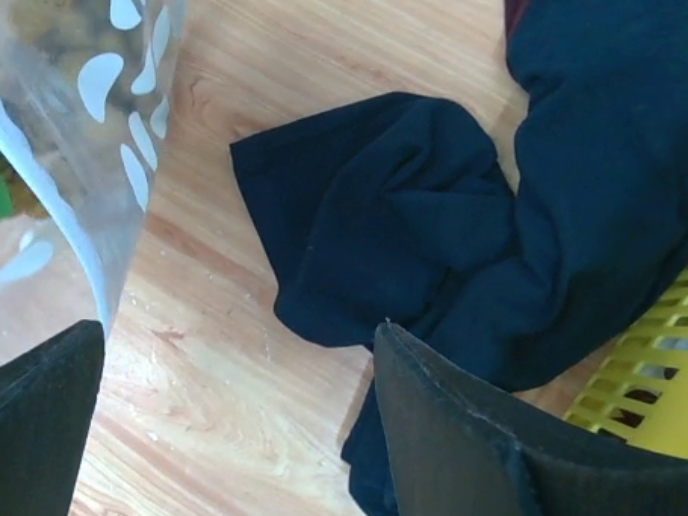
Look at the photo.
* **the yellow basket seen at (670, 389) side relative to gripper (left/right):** Right
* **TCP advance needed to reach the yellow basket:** 5.4 cm
